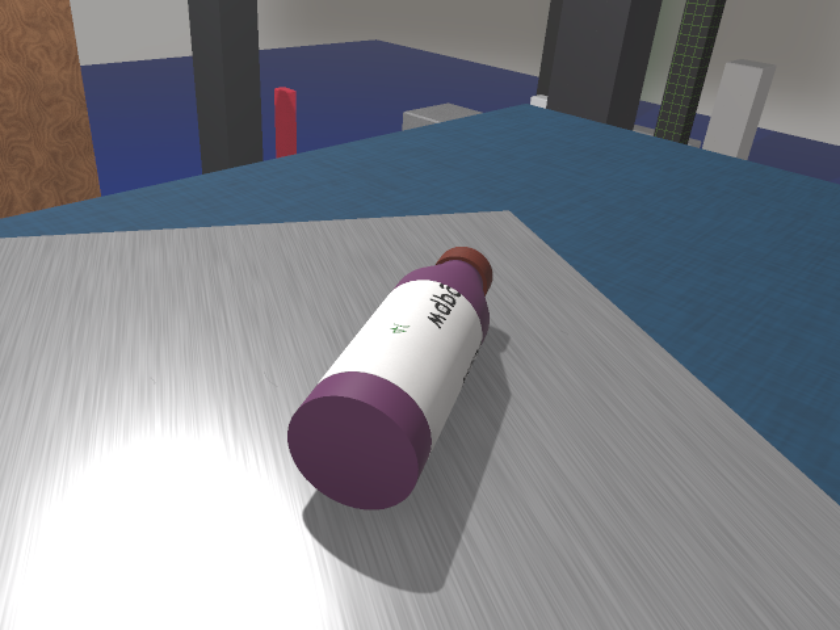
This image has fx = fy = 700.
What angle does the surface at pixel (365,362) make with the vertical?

~80 deg

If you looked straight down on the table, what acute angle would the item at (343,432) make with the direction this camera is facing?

~15 deg

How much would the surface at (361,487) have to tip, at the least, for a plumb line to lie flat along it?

~0 deg

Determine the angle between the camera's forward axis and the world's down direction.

~60 deg

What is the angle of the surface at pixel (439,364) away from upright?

~43 deg

